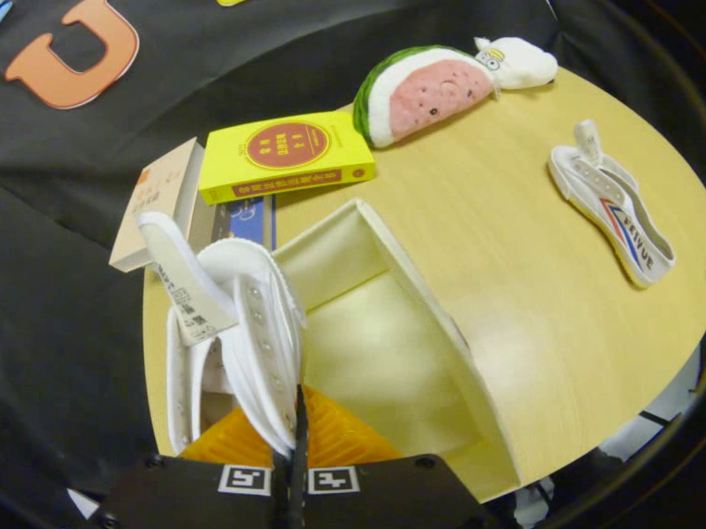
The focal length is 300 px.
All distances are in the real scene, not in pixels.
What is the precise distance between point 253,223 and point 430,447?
16.13 inches

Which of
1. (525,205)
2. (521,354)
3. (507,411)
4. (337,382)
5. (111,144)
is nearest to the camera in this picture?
(507,411)

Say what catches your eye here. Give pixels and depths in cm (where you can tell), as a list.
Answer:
- table (513, 252): 33.1 cm
- white shoe (245, 324)
- open storage box (389, 324): 32.6 cm
- yellow book (288, 156): 41.6 cm
- desk (532, 287): 30.0 cm
- watermelon plush (426, 92): 37.7 cm

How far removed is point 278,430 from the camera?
94 mm

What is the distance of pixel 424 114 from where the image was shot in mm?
404

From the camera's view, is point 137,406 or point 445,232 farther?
point 137,406

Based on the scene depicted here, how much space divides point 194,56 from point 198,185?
37.1 centimetres

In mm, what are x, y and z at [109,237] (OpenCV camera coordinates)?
(-695, -85, 646)

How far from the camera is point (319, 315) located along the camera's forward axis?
1.173ft

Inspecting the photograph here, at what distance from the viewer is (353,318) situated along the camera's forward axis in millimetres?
343

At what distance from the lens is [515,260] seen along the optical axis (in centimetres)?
32.5

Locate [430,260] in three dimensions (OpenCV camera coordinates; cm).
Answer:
(9.6, -0.5, 36.3)

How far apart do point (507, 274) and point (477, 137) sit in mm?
278

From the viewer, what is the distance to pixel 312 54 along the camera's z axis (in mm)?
494

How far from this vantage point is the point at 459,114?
0.463 m

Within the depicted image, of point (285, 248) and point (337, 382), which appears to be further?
point (337, 382)

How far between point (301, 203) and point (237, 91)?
14.37 inches

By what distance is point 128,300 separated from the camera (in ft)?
2.219
